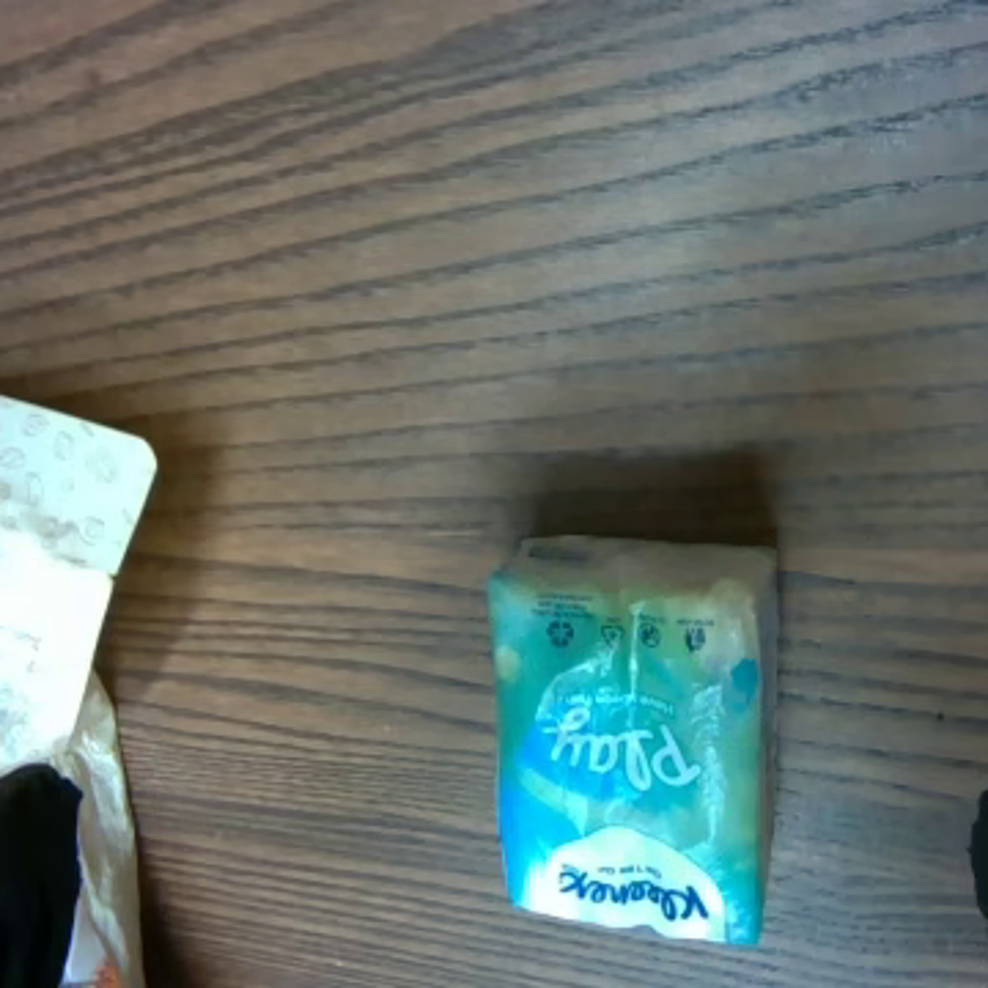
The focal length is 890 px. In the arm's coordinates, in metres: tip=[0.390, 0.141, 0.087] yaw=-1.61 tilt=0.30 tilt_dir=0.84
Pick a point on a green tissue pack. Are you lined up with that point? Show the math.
Green tissue pack: pixel (635, 745)
Where the gripper would land: (620, 643)
Error right in the image ≈ 0.004 m
Error up in the image ≈ -0.016 m
Image right, in the arm's axes = (cos(yaw), sin(yaw)) = (cos(-1.61), sin(-1.61)) = (-0.039, -0.999)
Image up, in the arm's axes = (-sin(yaw), cos(yaw)) = (0.999, -0.039)
Move = error right × image right + error up × image up = 0.004 × (-0.039, -0.999) + (-0.016) × (0.999, -0.039) = (-0.016, -0.003) m
New position = tip + move = (0.390, 0.141) + (-0.016, -0.003) = (0.374, 0.138) m
Length of the move = √((-0.016)² + (-0.003)²) = 0.016 m
Lined up (within 0.02 m)? 0.016 < 0.02, so yes
